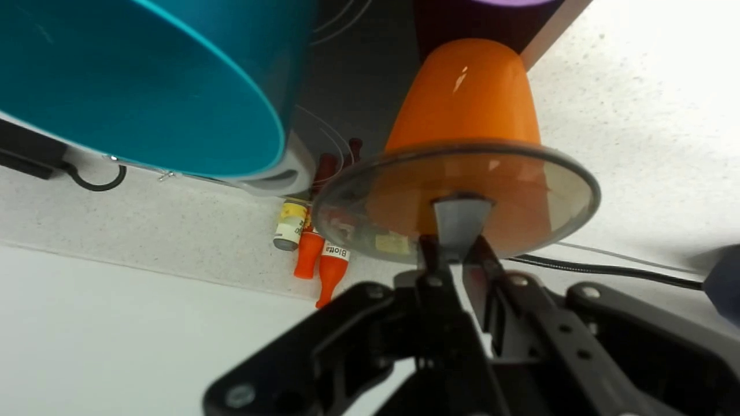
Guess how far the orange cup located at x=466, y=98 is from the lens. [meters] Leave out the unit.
0.158
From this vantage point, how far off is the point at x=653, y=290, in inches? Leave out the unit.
21.2
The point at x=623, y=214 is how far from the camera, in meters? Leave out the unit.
0.360
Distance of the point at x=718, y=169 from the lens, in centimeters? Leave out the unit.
26.8
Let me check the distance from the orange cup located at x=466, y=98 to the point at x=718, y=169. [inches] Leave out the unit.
8.5
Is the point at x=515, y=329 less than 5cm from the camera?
No
